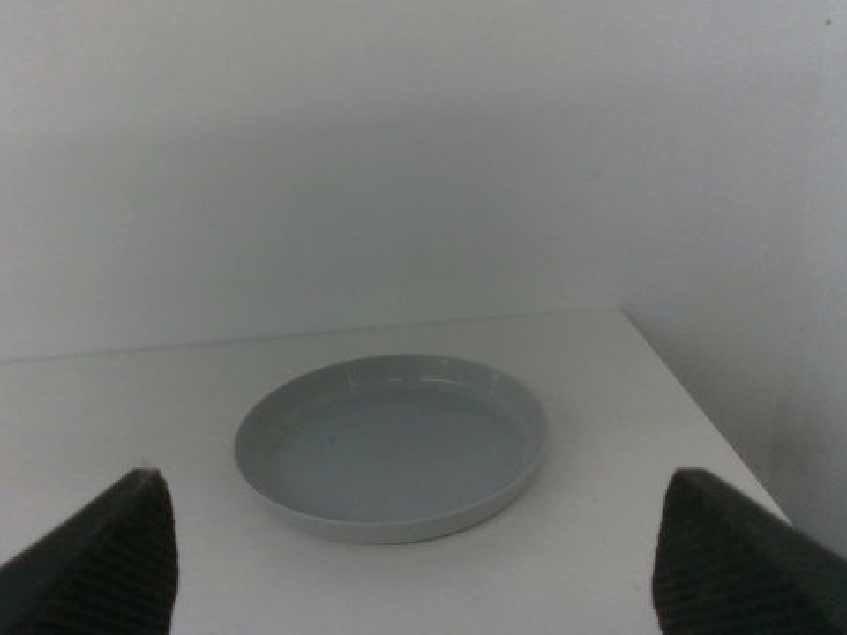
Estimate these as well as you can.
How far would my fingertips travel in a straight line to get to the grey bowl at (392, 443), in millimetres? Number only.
375
